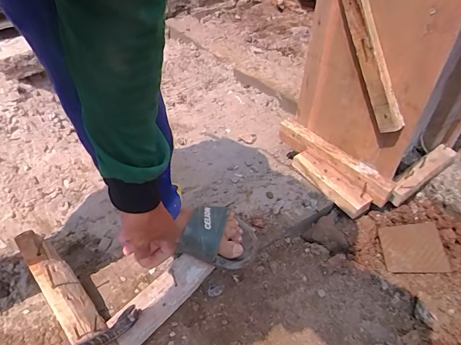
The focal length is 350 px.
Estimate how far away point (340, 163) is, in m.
0.861
